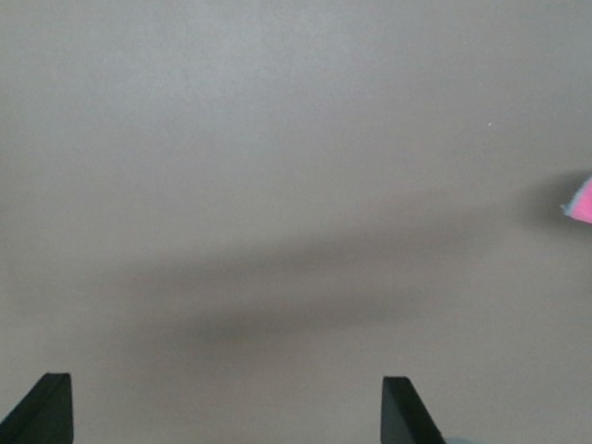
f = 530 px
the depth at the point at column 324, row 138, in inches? 21.6 in.
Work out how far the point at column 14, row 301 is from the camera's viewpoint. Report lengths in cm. 55.6 cm.
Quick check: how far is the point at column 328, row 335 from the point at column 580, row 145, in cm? 33.9 cm.
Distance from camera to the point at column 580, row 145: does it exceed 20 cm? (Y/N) Y.
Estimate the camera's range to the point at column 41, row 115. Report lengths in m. 0.517 m.
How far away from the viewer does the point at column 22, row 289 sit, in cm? 55.4 cm.
